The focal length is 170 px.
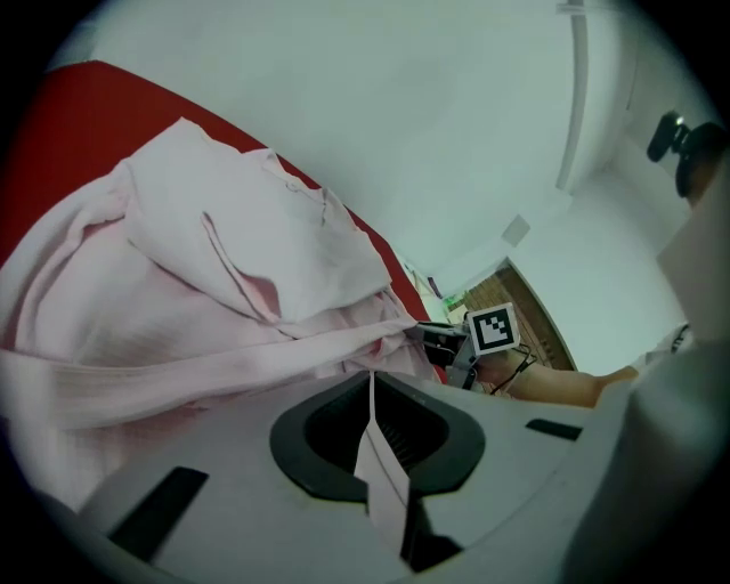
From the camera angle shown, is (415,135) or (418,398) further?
(415,135)

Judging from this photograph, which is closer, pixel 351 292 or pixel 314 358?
pixel 314 358

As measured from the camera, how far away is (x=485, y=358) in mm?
226

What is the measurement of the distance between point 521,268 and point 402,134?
1.29 meters

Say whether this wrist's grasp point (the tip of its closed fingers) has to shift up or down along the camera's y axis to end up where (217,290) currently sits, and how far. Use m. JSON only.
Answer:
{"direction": "up", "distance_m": 0.052}

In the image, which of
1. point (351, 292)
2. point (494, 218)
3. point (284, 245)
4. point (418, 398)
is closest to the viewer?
point (418, 398)

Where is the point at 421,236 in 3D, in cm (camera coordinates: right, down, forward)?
(28.3, -27.7, 87.3)

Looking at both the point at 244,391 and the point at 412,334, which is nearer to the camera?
the point at 244,391

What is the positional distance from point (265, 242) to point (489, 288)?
162.8cm

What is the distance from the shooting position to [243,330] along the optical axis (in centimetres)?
10.5

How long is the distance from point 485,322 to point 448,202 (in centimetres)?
71.2

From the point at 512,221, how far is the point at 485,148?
792 mm

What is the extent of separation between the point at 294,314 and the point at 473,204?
1.01 meters

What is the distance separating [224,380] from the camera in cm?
9.2

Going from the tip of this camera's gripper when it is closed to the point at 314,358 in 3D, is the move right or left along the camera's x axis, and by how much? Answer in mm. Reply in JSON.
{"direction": "left", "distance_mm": 55}

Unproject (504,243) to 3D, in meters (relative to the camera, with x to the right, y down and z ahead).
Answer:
(1.079, -0.358, 1.132)

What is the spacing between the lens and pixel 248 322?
4.35 inches

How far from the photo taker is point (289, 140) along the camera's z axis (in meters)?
0.34

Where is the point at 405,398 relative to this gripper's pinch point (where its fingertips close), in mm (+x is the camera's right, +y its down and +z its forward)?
(10, 0, -36)

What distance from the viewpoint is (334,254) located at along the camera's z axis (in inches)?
10.90

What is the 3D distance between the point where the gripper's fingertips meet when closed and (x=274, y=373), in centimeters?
8.2

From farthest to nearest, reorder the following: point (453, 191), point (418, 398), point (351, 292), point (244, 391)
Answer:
point (453, 191), point (351, 292), point (244, 391), point (418, 398)

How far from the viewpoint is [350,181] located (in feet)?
1.68

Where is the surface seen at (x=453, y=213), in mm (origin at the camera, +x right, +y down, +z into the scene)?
(439, -386, 796)

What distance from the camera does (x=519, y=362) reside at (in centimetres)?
19.9

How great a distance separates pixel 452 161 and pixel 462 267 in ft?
2.97

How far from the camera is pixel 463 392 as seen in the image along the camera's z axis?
0.07 m
